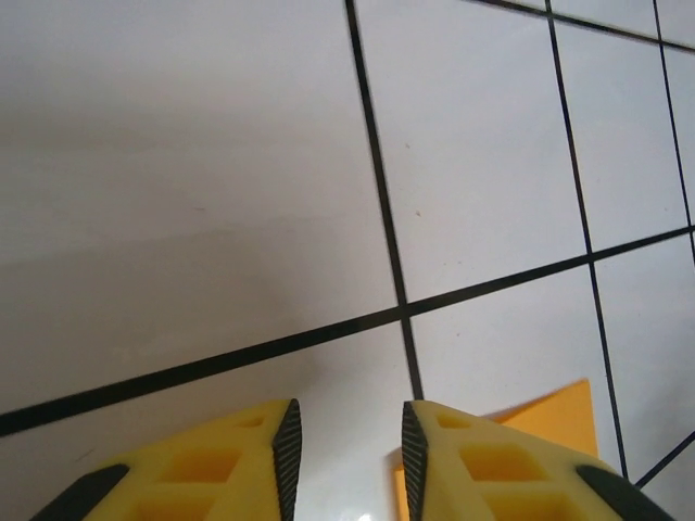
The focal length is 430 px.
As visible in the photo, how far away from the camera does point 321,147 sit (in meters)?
0.11

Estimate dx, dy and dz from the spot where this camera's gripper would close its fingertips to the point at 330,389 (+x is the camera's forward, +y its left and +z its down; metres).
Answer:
(0.015, 0.005, -0.002)

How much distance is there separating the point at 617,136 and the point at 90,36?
0.20 metres

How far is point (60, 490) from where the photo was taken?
0.08 m

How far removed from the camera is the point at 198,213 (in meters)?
0.10

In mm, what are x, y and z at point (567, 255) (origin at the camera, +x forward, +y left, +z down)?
(166, -86, -3)

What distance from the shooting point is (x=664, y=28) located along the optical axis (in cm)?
22.6

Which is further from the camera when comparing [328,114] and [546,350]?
[546,350]

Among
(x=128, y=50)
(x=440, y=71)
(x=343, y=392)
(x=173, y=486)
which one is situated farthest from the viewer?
(x=440, y=71)

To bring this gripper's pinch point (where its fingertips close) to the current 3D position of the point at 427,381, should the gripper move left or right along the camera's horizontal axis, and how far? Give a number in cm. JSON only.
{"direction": "right", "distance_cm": 2.2}

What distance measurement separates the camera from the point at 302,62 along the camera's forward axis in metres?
0.11

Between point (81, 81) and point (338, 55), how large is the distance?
0.208 ft

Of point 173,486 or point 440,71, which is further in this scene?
point 440,71

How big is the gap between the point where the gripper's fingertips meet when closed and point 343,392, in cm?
1.7

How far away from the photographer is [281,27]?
0.11 metres

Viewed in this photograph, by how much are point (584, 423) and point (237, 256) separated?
0.15m

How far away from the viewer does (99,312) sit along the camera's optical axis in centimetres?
8.4

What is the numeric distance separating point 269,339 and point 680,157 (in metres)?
0.24

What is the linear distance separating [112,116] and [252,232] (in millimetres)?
37

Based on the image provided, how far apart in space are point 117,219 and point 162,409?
1.57 inches

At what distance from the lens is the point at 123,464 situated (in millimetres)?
65

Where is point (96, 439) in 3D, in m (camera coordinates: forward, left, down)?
(0.082, 0.048, 0.034)

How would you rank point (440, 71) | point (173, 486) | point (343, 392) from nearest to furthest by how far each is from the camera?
point (173, 486) → point (343, 392) → point (440, 71)

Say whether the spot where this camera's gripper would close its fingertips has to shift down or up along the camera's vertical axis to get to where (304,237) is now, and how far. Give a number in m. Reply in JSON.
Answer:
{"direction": "up", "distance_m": 0.041}

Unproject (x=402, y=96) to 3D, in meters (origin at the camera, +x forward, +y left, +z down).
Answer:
(0.128, -0.017, -0.050)

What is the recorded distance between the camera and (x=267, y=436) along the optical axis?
73 mm

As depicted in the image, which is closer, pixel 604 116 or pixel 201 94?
pixel 201 94
